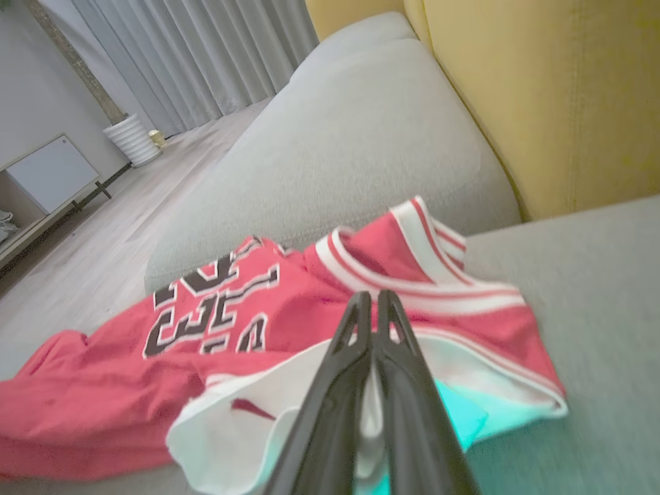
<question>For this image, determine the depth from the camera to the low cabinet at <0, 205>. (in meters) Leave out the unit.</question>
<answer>2.245</answer>
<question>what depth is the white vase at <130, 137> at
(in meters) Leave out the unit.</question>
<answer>3.183</answer>
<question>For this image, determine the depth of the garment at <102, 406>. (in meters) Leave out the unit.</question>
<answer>0.189</answer>
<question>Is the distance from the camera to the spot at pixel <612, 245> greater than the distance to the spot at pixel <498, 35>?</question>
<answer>No</answer>
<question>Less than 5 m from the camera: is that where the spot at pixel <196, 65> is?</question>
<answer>Yes</answer>
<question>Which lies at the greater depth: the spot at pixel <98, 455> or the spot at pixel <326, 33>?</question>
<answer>spot at pixel <326, 33></answer>
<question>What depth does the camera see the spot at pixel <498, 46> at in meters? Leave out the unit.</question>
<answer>0.378</answer>
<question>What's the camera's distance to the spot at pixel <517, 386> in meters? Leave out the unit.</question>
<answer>0.125</answer>
